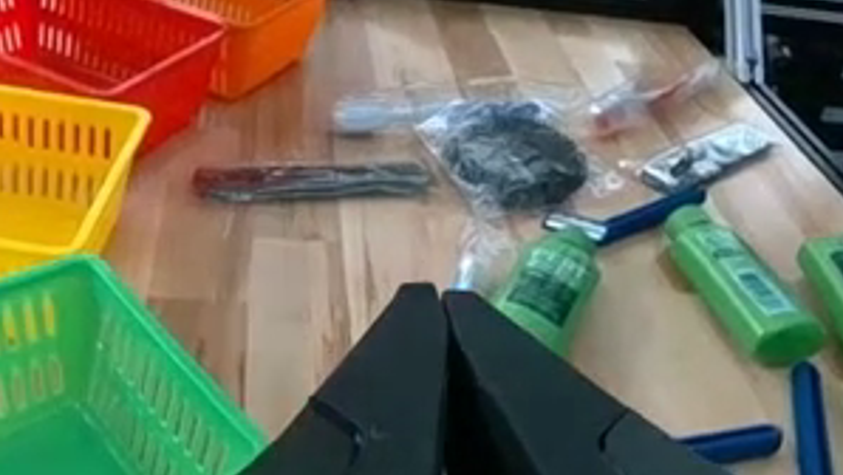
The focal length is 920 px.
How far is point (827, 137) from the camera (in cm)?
85.6
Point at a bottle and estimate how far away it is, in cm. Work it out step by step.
Position in the image: (779, 335)
Edges: (674, 216), (800, 358)
Apparent span = √((800 − 674)² + (358 − 216)²) = 190 px
Actual span ≈ 9.3 cm
Depth = focal length × actual span / apparent span = 920 × 9.3 / 190 = 45.0 cm
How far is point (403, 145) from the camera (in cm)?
54.9
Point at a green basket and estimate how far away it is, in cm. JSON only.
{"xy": [12, 402], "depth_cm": 32.3}
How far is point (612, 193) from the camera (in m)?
0.534
